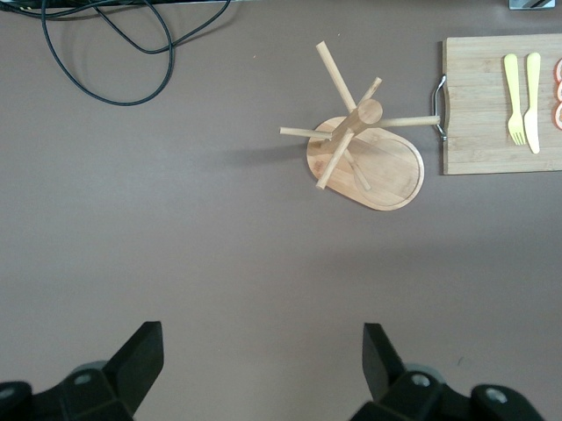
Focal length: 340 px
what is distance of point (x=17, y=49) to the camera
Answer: Looks like 0.592m.
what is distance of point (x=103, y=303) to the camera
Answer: Looks like 0.628m.
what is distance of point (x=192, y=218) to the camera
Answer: Looks like 0.621m.
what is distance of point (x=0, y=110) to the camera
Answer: Looks like 0.599m.
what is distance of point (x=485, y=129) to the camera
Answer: Looks like 0.603m.
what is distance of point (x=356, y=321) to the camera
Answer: Looks like 0.641m.
